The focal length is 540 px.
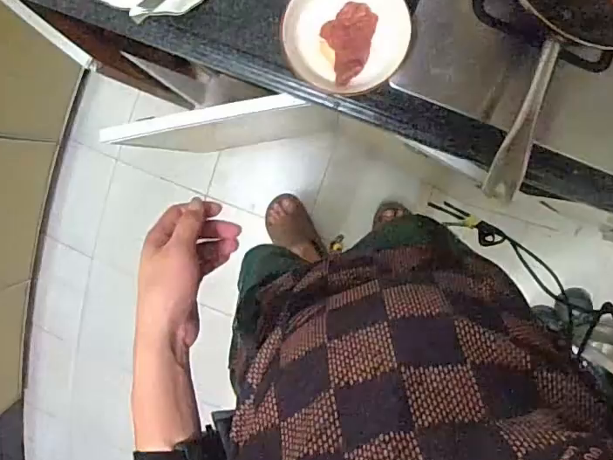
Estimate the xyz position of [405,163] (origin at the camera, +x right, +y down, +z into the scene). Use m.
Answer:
(0.259, -0.175, 1.381)

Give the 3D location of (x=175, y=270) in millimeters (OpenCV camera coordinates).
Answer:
(-117, 36, 464)

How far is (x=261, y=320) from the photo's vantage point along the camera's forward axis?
562 mm

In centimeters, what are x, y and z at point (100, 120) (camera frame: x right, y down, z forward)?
(-60.7, -28.1, 143.8)

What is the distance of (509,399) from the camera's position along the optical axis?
1.013ft

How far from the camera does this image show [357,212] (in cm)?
146.7

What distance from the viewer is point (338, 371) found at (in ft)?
1.167

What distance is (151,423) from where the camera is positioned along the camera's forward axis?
43.3 centimetres

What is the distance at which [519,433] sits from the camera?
0.271 metres

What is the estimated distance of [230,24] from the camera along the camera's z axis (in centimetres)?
65.8

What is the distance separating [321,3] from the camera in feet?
2.033

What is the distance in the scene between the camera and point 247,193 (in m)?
1.431
